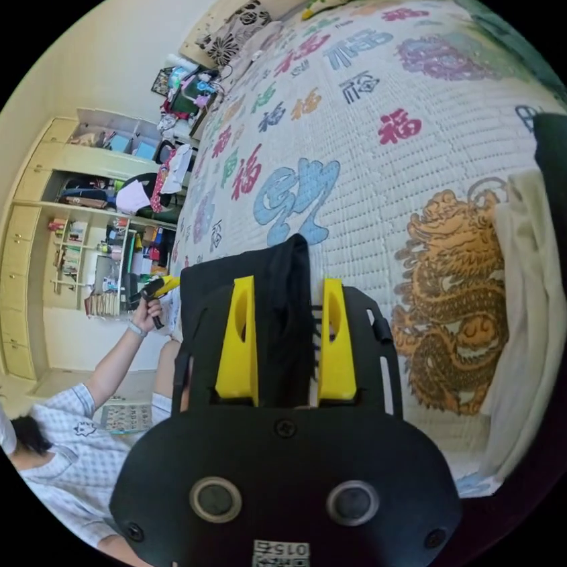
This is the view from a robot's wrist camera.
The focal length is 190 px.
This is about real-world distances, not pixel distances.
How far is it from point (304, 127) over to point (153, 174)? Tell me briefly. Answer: Straight line: 1819 millimeters.
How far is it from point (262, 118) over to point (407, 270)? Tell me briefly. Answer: Straight line: 400 millimeters.
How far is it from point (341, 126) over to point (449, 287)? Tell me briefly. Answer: Straight line: 196 millimeters.
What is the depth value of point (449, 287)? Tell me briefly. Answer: 91 millimeters from the camera.
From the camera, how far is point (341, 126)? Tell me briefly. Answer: About 161 millimeters.
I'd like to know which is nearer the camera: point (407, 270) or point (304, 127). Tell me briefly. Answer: Closer: point (407, 270)
